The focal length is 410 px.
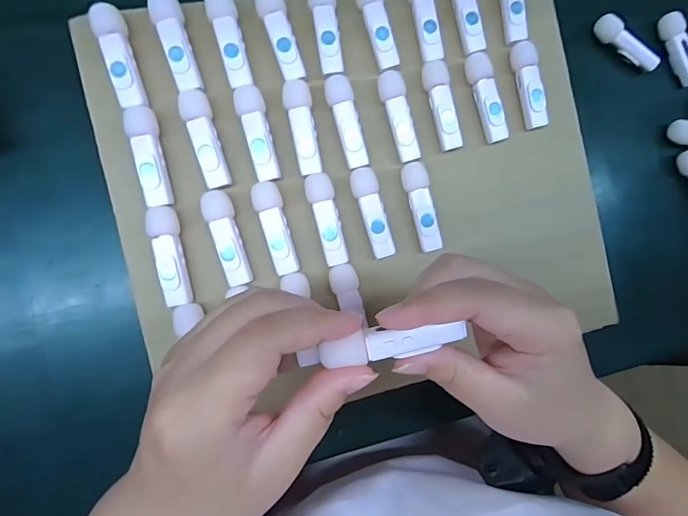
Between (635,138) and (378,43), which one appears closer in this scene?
(378,43)

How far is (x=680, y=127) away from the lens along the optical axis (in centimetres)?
34.0

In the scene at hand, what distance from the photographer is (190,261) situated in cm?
28.9

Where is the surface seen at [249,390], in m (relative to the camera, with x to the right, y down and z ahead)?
(-0.034, 0.048, 0.152)

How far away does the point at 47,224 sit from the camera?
30.2 cm

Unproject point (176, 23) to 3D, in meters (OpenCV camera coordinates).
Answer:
(-0.107, -0.152, 0.275)

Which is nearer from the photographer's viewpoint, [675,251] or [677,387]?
[675,251]

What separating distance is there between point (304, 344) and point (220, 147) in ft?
0.58

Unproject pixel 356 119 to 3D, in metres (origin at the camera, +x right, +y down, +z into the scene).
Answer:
(0.009, -0.098, 0.290)

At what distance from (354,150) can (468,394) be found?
0.591 feet

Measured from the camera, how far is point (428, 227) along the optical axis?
0.956 ft

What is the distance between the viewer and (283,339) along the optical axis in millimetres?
157

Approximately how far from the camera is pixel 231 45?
279mm

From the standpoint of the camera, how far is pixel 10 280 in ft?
0.99

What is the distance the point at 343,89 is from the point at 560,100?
0.18 meters

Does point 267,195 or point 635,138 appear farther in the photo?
point 635,138

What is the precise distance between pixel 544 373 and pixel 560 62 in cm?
27.1

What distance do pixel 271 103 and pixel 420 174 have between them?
117mm

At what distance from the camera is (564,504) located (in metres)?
0.24

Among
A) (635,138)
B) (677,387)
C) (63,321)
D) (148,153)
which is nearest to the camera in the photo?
(148,153)

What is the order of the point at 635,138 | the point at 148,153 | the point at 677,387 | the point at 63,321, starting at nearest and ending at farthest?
the point at 148,153 < the point at 63,321 < the point at 635,138 < the point at 677,387

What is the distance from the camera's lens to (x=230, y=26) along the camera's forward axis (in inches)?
10.97

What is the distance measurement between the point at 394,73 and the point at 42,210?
0.26m
